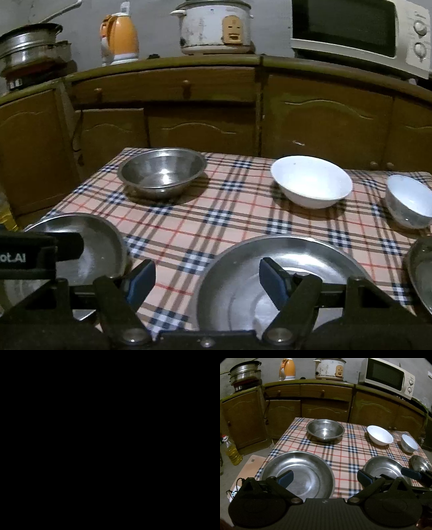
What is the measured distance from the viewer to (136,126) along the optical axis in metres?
0.834

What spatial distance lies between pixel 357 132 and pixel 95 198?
2.229 ft

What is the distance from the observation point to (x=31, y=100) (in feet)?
2.576

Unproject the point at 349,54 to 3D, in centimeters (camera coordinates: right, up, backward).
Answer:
(39.0, 36.7, -59.0)

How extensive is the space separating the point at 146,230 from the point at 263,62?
527 millimetres

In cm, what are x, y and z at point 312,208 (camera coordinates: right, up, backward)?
(16.2, -5.2, -39.3)

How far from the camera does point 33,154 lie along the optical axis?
0.878 metres

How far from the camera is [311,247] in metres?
0.304

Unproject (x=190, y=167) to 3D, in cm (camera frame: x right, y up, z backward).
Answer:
(-5.0, 1.5, -48.9)

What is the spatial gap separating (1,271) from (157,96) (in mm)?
733

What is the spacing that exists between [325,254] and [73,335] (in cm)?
31.3

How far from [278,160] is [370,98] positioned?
37.1cm

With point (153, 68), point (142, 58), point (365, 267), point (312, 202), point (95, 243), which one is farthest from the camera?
point (142, 58)

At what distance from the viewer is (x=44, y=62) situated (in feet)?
2.685

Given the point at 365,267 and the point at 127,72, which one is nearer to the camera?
the point at 365,267

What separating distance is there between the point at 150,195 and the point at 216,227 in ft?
0.444

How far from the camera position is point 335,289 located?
77 mm

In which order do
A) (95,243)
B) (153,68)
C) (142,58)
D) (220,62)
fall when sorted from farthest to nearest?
(142,58) > (153,68) > (220,62) > (95,243)

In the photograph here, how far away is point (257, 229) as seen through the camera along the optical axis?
371 mm

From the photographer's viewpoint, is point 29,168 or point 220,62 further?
point 29,168

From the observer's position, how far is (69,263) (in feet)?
0.971

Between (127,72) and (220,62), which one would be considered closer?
(220,62)

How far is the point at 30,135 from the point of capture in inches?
33.01
